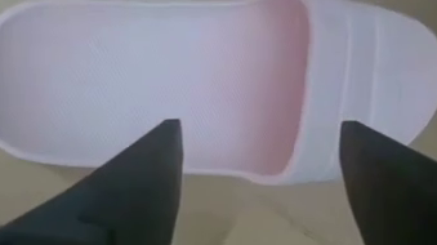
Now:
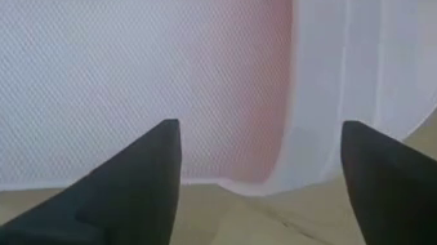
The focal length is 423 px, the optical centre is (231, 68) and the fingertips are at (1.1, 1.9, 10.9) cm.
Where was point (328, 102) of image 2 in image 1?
[332, 115]
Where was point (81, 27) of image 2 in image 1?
[151, 47]
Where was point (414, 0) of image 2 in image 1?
[404, 43]
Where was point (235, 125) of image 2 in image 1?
[258, 129]
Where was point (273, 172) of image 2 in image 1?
[288, 167]
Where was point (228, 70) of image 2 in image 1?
[256, 86]
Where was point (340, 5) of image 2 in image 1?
[345, 43]
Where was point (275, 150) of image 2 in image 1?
[290, 149]
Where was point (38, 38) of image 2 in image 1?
[120, 53]
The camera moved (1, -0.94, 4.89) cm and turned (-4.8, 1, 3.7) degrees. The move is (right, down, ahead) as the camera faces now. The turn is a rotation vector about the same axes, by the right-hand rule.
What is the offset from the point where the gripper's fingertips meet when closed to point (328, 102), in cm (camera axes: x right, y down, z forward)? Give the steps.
Same point in image 1: (332, 115)
Lens distortion: small
With the camera's turn undone = (332, 115) rotated by (4.8, -1, -3.7) degrees = (325, 73)
Disparity in y = 73 − 102 = -29 px
Pixels from centre = 73 − 68 = 5 px
Depth = (focal length × move down − pixels from centre × move ahead) / disparity = (423 × (-0.94) − 5 × 4.89) / (-29) = (-397.62 − 24.45) / (-29) = -422.07 / (-29) = 14.6 cm
Right of the camera = (x − centre x) × depth / focal length = (328 − 231) × 14.6 / 423 = 3.3 cm
Down from the camera = (y − centre y) × depth / focal length = (102 − 68) × 14.6 / 423 = 1.2 cm
From the fingertips = (right, down, depth) − fingertips = (3.3, 1.2, 14.6) − (1.1, 1.9, 10.9) = (2.2, -0.7, 3.7) cm
Between the fingers? no
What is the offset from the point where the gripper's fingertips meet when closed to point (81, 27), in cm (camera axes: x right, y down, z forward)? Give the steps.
Same point in image 1: (151, 47)
Lens distortion: small
With the camera's turn undone = (151, 47) rotated by (4.8, -1, -3.7) degrees = (140, 17)
Disparity in x = 140 − 81 = 59 px
Pixels from centre = 140 − 231 = -91 px
Depth = (focal length × move right − pixels from centre × move ahead) / disparity = (423 × 1 − (-91) × 4.89) / 59 = (423 − (-444.99)) / 59 = 867.99 / 59 = 14.7 cm
Right of the camera = (x − centre x) × depth / focal length = (81 − 231) × 14.7 / 423 = -5.2 cm
Down from the camera = (y − centre y) × depth / focal length = (27 − 68) × 14.7 / 423 = -1.4 cm
From the fingertips = (right, down, depth) − fingertips = (-5.2, -1.4, 14.7) − (1.1, 1.9, 10.9) = (-6.3, -3.3, 3.8) cm
Between the fingers? no
